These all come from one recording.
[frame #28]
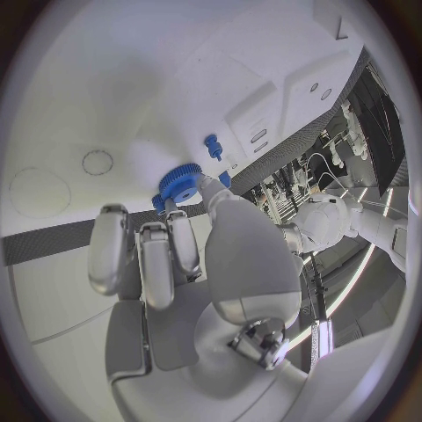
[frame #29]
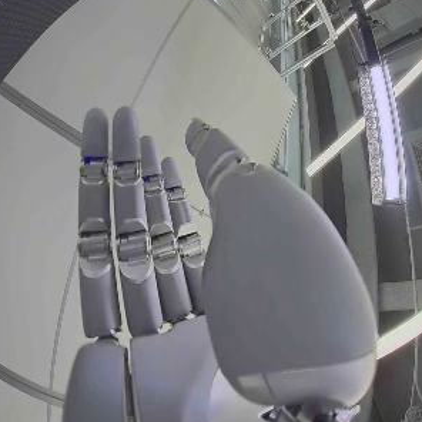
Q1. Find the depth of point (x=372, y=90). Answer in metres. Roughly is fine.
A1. 0.41

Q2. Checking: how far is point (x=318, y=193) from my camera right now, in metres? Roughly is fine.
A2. 2.24

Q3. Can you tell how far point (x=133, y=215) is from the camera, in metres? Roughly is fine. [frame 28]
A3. 0.19

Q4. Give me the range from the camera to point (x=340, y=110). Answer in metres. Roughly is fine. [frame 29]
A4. 2.25

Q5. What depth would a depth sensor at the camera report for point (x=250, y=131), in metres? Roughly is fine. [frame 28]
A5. 0.12

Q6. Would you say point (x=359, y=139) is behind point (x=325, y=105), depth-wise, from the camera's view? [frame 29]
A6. Nope

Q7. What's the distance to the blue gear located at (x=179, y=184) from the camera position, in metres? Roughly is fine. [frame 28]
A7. 0.13

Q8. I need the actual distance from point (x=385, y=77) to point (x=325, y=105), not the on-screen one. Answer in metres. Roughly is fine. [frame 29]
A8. 2.60

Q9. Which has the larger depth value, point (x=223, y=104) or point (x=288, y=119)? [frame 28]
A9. point (x=288, y=119)

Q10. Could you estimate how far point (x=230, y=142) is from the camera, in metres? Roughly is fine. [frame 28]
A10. 0.13

